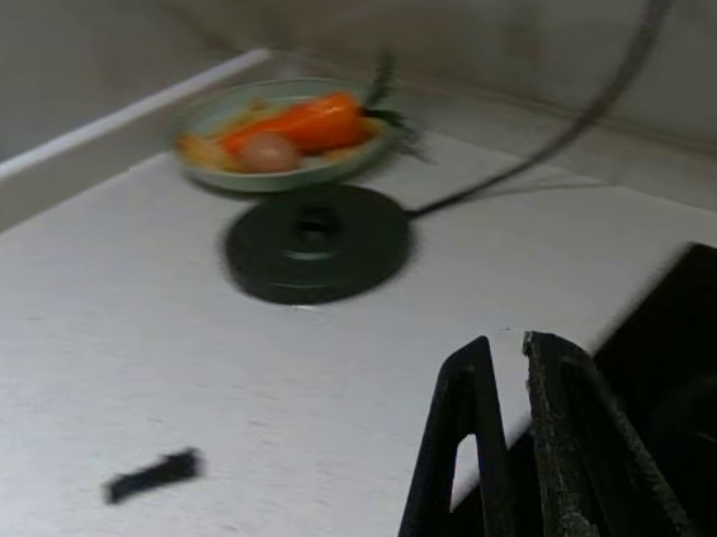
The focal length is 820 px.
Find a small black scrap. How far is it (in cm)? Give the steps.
Location: (180, 465)
Edges: (105, 491), (199, 460)
Size in pixels = sqrt((199 - 105)^2 + (491 - 460)^2) = 99 px
Physical size: about 4.9 cm
Distance = focal length * physical size / size in pixels = 820 * 4.9 / 99 = 40.6 cm
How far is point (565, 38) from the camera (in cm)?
62.4
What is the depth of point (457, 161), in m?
0.669
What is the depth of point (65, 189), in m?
0.659
